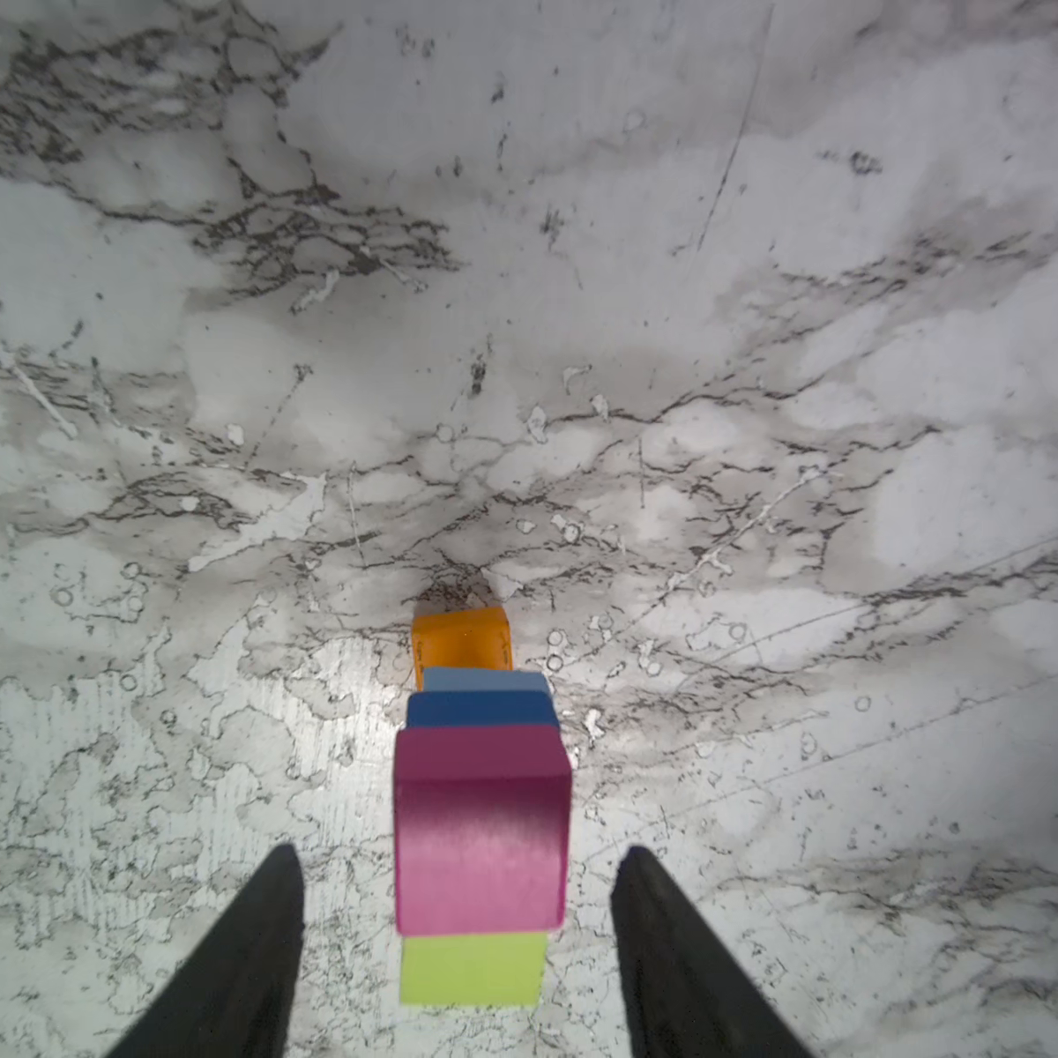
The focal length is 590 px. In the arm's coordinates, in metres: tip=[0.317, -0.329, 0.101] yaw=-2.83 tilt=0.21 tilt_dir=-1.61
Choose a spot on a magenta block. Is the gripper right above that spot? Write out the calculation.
Magenta block: pixel (480, 780)
Going straight down, the gripper lands at: (448, 859)
Gap right in the image ≈ 0.004 m
Gap up in the image ≈ 0.013 m
Image right, in the arm's axes = (cos(yaw), sin(yaw)) = (cos(-2.83), sin(-2.83)) = (-0.952, -0.307)
Image up, in the arm's axes = (-sin(yaw), cos(yaw)) = (0.307, -0.952)
Move = gap right × image right + gap up × image up = 0.004 × (-0.952, -0.307) + 0.013 × (0.307, -0.952) = (0.000, -0.014) m
New position = tip + move = (0.317, -0.329) + (0.000, -0.014) = (0.317, -0.343) m
Length of the move = √(0.000² + (-0.014)²) = 0.014 m
Lined up (within 0.02 m)? 0.014 < 0.02, so yes
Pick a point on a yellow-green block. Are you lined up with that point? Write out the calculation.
Yellow-green block: pixel (487, 967)
Going straight down, the gripper lands at: (448, 859)
Gap right in the image ≈ 0.008 m
Gap up in the image ≈ -0.039 m
Image right, in the arm's axes = (cos(yaw), sin(yaw)) = (cos(-2.83), sin(-2.83)) = (-0.952, -0.307)
Image up, in the arm's axes = (-sin(yaw), cos(yaw)) = (0.307, -0.952)
Move = gap right × image right + gap up × image up = 0.008 × (-0.952, -0.307) + (-0.039) × (0.307, -0.952) = (-0.020, 0.035) m
New position = tip + move = (0.317, -0.329) + (-0.020, 0.035) = (0.297, -0.294) m
Length of the move = √((-0.020)² + 0.035²) = 0.040 m
Lined up (within 0.02 m)? 0.040 ≥ 0.02, so no
